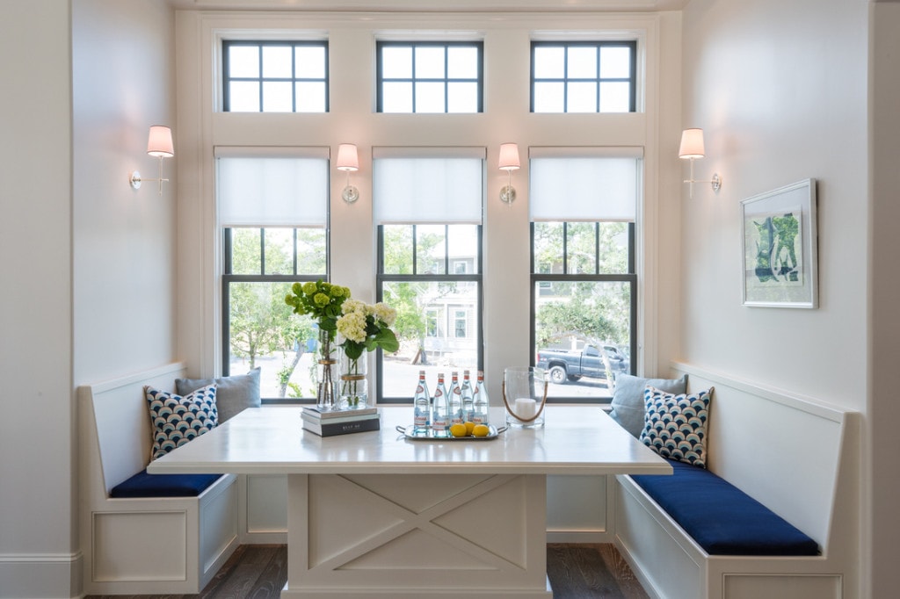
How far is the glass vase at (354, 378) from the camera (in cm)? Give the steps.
Opposite edges: (360, 355), (360, 408)
Real span ~ 23.9 cm
Span in the image = 408 - 355 = 53 px
Focal length ~ 590 px
Distance from the camera = focal length * real span / span in the image = 590 * 23.9 / 53 = 266.1 cm
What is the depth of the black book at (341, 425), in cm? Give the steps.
Opposite edges: (302, 427), (379, 427)
Real span ~ 33.7 cm
Span in the image = 379 - 302 = 77 px
Distance from the camera = focal length * real span / span in the image = 590 * 33.7 / 77 = 258.2 cm
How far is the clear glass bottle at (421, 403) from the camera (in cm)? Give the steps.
Opposite edges: (422, 370), (421, 435)
Real span ~ 28.4 cm
Span in the image = sqrt((422 - 421)**2 + (435 - 370)**2) = 65 px
Distance from the camera = focal length * real span / span in the image = 590 * 28.4 / 65 = 257.8 cm
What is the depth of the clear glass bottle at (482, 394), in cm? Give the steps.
Opposite edges: (481, 370), (481, 424)
Real span ~ 23.8 cm
Span in the image = 424 - 370 = 54 px
Distance from the camera = focal length * real span / span in the image = 590 * 23.8 / 54 = 260.0 cm
